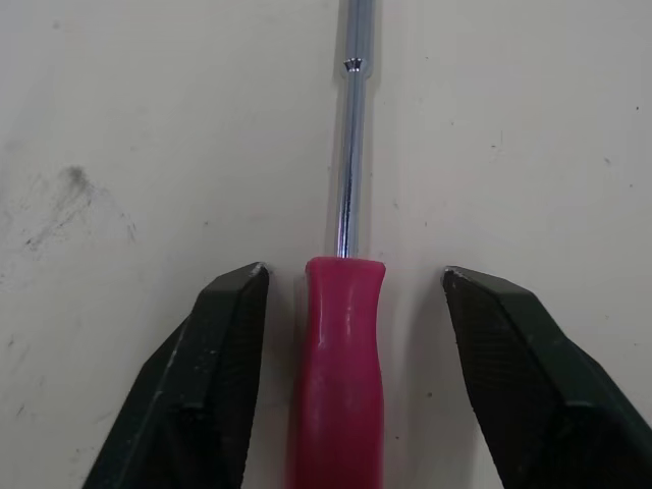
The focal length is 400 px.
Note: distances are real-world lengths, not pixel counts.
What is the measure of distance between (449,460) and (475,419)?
11 mm

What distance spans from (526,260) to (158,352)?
0.09m

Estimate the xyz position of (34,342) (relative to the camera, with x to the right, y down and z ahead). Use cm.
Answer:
(-7.1, 2.3, 9.5)

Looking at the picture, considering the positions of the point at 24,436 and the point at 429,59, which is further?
the point at 429,59

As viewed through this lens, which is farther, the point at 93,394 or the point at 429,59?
the point at 429,59

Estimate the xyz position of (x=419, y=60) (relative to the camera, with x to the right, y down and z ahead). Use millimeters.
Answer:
(28, -56, 118)

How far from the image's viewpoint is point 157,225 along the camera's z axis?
0.10 metres

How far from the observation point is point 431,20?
0.399ft

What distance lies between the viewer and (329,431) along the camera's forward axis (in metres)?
0.08

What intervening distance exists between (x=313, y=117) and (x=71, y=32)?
7.4cm

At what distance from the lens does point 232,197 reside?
10.6cm

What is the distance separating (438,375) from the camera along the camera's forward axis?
0.10 m

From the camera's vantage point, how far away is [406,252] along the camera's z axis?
103 mm

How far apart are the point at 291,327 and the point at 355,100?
0.213 feet

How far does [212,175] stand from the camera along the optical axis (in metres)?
0.11

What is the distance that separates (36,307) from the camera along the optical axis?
9.7 centimetres
